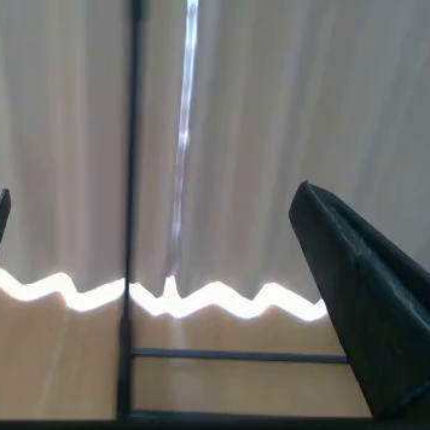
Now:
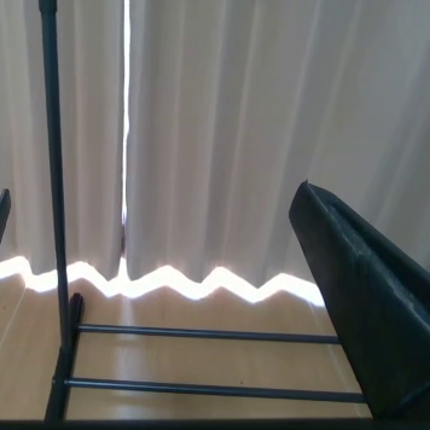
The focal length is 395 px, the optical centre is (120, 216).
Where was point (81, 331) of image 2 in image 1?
[137, 356]
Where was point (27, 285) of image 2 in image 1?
[68, 304]
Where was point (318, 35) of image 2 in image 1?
[399, 37]
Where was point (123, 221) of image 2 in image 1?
[175, 235]
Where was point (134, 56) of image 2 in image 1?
[197, 62]
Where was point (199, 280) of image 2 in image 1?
[251, 297]
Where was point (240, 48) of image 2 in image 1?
[312, 53]
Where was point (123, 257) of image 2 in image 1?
[172, 273]
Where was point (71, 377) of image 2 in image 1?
[133, 409]
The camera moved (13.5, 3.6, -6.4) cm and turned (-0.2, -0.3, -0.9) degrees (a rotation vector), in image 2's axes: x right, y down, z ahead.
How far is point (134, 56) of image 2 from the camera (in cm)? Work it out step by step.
Match in image 1: (197, 62)
Lens distortion: small
With the camera's turn undone = (197, 62) rotated by (0.2, 0.3, 0.9) degrees = (202, 61)
Parallax in x = 202 - 134 = 68 px
Pixels from centre = 202 - 120 = 82 px
Depth = (focal length × move right - pixels from centre × move ahead) / parallax = (395 × 13.5 - 82 × (-6.4)) / 68 = (5332.5 - (-524.8)) / 68 = 5857.3 / 68 = 86.1 cm
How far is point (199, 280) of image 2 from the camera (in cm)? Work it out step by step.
Match in image 1: (251, 297)
Lens distortion: small
With the camera's turn undone = (251, 297) rotated by (0.2, 0.3, 0.9) degrees = (252, 298)
Parallax in x = 252 - 199 = 53 px
Pixels from centre = 252 - 120 = 132 px
Depth = (focal length × move right - pixels from centre × move ahead) / parallax = (395 × 13.5 - 132 × (-6.4)) / 53 = (5332.5 - (-844.8)) / 53 = 6177.3 / 53 = 116.6 cm
